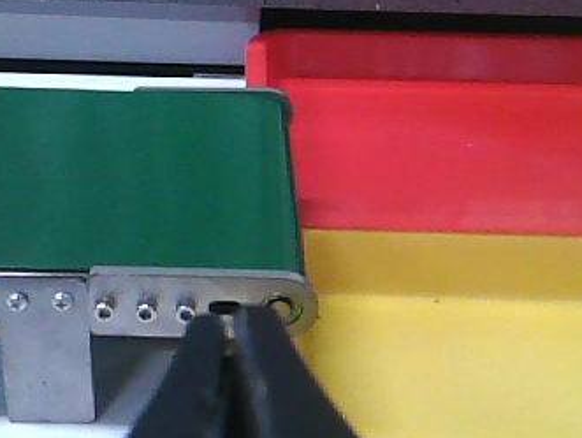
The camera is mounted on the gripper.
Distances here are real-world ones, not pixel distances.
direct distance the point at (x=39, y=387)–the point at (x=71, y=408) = 1.5 centimetres.
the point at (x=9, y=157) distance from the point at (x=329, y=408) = 30.6 centimetres.
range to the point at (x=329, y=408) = 9.0 centimetres.
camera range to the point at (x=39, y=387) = 32.6 centimetres.
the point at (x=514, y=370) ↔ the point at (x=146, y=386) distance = 15.1 centimetres.
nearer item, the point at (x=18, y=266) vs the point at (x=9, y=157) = The point at (x=18, y=266).
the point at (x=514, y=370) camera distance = 37.4 centimetres.
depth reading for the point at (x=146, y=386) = 35.7 centimetres.
